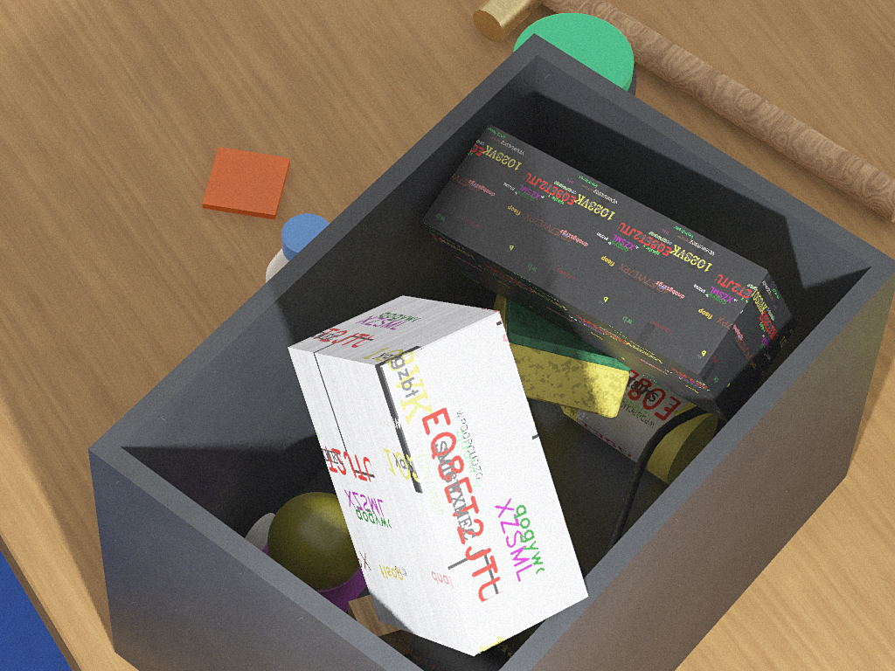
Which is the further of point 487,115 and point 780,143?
point 780,143

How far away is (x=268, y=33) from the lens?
6.571 ft

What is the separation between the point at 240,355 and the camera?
1.606 meters

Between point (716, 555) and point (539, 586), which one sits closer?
point (539, 586)

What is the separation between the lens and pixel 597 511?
178.7cm

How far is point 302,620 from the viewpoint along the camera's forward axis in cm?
150.4

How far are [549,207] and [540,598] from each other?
0.269 meters

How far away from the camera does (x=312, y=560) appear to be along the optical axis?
64.39 inches

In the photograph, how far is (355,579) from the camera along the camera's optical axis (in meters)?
1.679

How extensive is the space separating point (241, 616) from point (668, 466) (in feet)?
1.076

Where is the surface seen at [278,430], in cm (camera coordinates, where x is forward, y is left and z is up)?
(170.8, 9.8, -5.5)

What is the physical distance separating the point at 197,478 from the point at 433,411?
0.813ft

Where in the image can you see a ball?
[314, 541]

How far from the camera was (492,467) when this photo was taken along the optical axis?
57.74 inches

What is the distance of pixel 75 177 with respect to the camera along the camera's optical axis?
1927 mm

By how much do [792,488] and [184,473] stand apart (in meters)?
0.357

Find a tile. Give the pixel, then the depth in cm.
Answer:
(246,183), 192.2 cm

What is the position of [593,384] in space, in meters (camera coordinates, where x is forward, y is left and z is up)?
(1.696, -0.085, -0.029)

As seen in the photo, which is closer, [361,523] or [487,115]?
[361,523]
